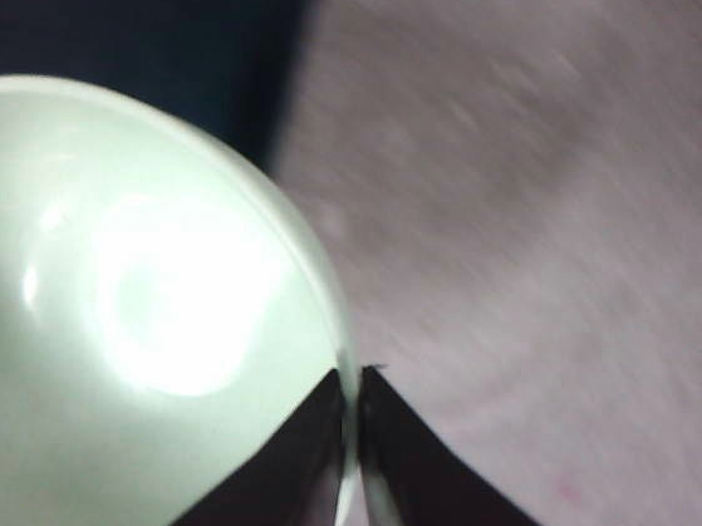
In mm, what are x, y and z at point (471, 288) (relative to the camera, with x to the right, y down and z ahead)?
(52, 11, 247)

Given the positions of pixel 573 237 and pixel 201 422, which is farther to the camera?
pixel 573 237

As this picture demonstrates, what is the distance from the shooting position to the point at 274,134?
0.811 ft

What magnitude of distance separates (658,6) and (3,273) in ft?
0.80

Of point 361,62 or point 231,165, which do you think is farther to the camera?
point 361,62

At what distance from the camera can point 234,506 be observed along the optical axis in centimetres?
7.4

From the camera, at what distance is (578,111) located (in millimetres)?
228

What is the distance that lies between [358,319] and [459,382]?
2.08 inches

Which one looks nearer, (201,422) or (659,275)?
(201,422)

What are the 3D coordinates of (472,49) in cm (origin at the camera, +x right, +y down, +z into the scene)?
(4.9, -8.7, 23.0)

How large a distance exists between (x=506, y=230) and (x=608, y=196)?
4.2cm

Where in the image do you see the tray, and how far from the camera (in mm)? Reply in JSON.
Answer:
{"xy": [128, 40], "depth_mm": 245}

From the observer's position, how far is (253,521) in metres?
0.07

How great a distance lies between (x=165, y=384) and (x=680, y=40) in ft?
0.73

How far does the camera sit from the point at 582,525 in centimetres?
25.8

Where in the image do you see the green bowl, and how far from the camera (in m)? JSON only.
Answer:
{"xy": [128, 327], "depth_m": 0.165}

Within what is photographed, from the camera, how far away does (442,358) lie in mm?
254

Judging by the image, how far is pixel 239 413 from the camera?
0.16m

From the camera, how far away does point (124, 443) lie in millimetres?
164
